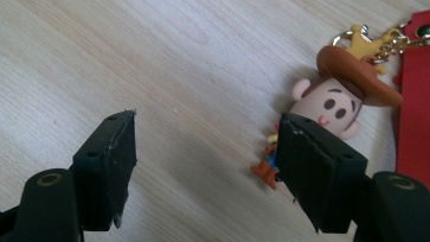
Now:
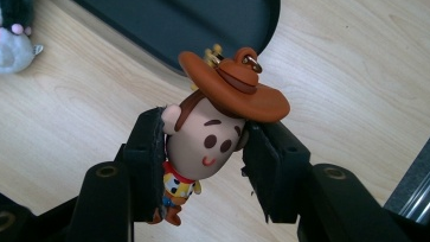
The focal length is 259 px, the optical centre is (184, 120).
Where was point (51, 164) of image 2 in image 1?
[5, 62]
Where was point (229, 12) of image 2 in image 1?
out of view
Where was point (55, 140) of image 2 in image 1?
[20, 14]
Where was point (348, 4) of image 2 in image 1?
out of view
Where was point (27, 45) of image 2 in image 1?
out of view
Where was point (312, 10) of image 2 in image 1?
out of view
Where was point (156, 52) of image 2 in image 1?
out of view
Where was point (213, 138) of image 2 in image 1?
moved
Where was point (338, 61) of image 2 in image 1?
out of view
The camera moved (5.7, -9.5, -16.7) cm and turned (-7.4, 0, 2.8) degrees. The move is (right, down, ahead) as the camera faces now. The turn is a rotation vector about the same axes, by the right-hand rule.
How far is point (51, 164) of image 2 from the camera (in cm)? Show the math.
Same point in image 1: (5, 62)
Lens distortion: small
Corrected for the turn = (5, 62) rotated by (7.4, 0, -2.8) degrees = (-5, 35)
Disparity in y = 35 - 164 = -129 px
Pixels from centre = 35 - 120 = -85 px
Depth = (focal length · move down - pixels from centre · move ahead) / disparity = (259 · (-9.5) - (-85) · (-16.7)) / (-129) = (-2460.5 - 1419.5) / (-129) = -3880 / (-129) = 30.1 cm
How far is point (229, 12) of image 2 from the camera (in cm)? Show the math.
Same point in image 1: out of view, so can't triangulate
Depth ≈ 29.6 cm
